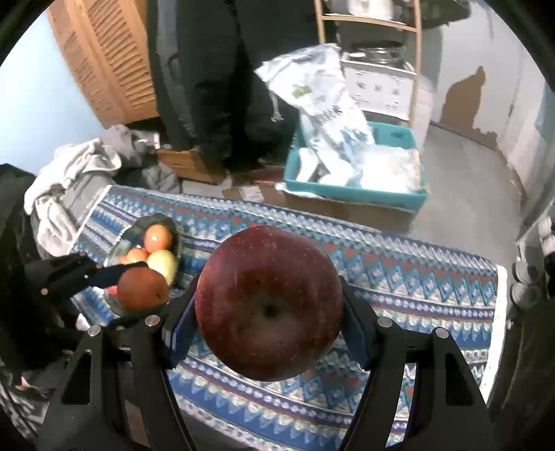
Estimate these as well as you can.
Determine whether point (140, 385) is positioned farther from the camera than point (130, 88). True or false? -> False
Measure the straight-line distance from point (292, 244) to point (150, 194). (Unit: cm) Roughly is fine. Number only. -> 56
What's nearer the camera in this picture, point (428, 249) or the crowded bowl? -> point (428, 249)
